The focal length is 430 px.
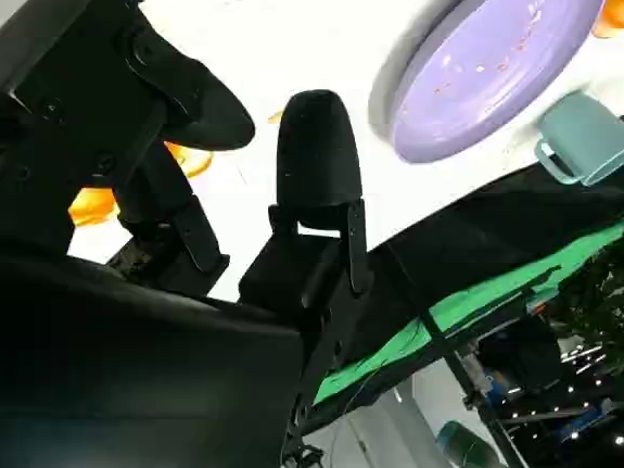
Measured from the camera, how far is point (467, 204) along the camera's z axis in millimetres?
953

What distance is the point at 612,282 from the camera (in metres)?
3.840

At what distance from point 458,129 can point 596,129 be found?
0.638ft

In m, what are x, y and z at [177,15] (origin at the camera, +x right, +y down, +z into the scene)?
(-0.065, -0.105, 0.202)

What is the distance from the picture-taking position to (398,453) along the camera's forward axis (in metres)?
1.514

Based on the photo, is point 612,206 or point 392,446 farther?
point 392,446

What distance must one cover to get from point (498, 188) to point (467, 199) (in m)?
0.078

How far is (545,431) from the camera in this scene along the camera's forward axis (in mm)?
5472

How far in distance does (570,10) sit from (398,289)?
0.610m

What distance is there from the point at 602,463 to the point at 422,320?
18.101 feet

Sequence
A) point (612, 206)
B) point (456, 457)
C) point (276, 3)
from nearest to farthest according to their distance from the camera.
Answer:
point (276, 3) → point (612, 206) → point (456, 457)

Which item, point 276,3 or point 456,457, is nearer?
point 276,3

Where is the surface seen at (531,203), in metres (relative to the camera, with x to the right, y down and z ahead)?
(0.486, -0.068, 0.940)

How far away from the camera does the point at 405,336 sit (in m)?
0.867

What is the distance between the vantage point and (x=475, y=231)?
92.3 cm

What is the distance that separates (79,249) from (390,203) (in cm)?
33.9

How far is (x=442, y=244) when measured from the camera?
916 millimetres

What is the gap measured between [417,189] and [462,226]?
0.459 meters

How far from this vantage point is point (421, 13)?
278 mm

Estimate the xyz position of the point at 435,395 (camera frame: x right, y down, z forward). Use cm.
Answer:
(44.0, 57.7, 151.1)

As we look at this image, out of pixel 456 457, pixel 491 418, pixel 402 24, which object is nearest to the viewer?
pixel 402 24

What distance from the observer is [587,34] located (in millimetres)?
351

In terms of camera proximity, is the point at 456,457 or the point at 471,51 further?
the point at 456,457
